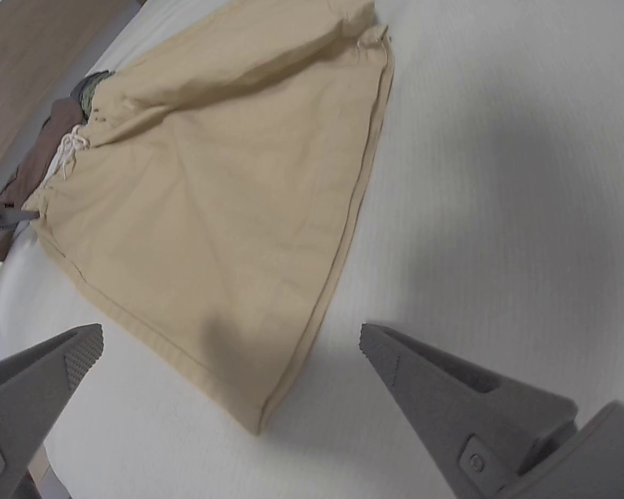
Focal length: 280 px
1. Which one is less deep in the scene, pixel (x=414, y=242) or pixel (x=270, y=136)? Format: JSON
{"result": "pixel (x=414, y=242)"}
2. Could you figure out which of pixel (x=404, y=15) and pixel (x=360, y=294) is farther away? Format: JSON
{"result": "pixel (x=404, y=15)"}
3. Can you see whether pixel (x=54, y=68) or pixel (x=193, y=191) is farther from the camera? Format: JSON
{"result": "pixel (x=54, y=68)"}
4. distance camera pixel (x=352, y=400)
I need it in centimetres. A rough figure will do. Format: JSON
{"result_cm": 11}
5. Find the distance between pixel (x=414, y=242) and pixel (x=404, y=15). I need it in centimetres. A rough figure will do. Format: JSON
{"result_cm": 16}
